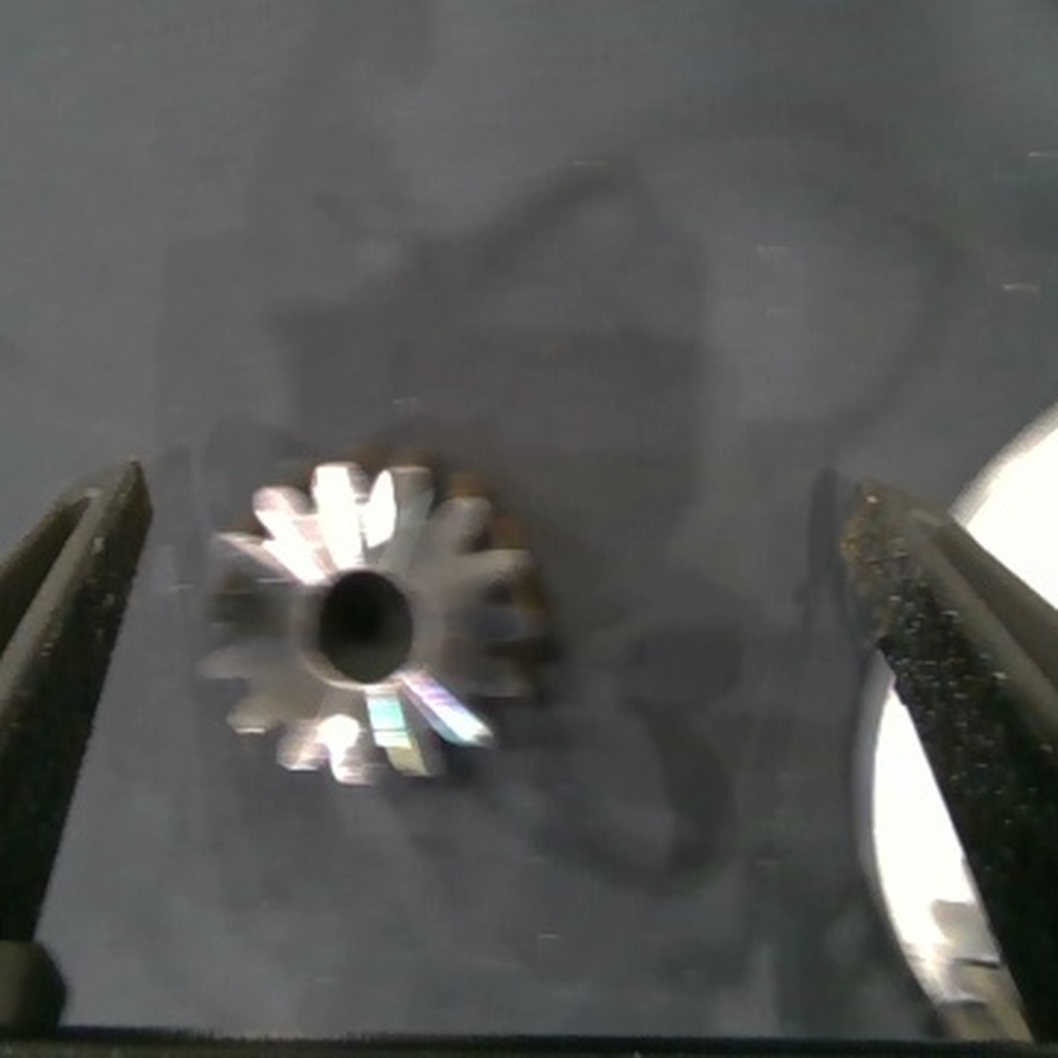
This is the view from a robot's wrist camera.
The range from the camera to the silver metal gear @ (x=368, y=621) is 124 mm.
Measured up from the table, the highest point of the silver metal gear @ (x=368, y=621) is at 24 mm.
